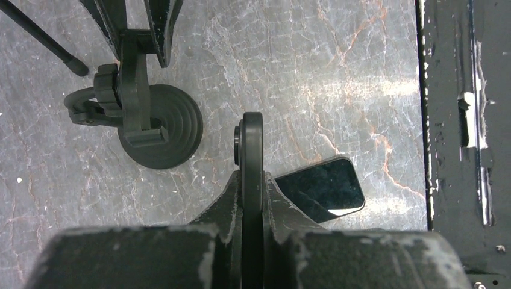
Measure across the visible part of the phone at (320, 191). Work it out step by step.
True size ≈ 7.1 cm
Opposite edges: (312, 166), (330, 219)
Size in pixels = √((330 - 312)² + (219 - 166)²) = 56 px
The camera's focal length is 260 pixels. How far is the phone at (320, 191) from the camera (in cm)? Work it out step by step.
Distance = focal length × true size / size in pixels = 260 × 7.1 / 56 = 33.0 cm
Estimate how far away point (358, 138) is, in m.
0.337
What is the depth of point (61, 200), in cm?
35.9
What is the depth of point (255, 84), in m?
0.346
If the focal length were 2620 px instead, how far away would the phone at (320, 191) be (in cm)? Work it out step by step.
Distance = focal length × true size / size in pixels = 2620 × 7.1 / 56 = 332.2 cm
